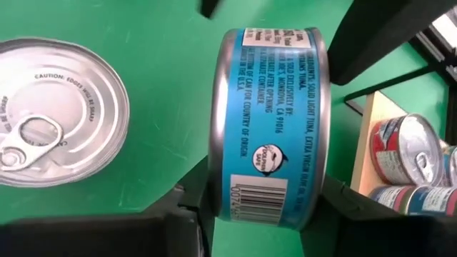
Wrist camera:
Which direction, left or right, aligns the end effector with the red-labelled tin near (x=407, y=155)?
Right
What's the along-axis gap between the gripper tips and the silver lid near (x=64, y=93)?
0.037 meters
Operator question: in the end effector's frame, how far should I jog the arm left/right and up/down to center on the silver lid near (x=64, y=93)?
0.106 meters to the left / 0.027 meters up
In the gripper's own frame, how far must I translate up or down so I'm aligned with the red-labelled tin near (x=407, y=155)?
0.059 meters down
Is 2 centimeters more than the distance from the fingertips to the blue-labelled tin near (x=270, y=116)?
No
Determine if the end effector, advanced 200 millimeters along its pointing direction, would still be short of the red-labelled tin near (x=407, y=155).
No
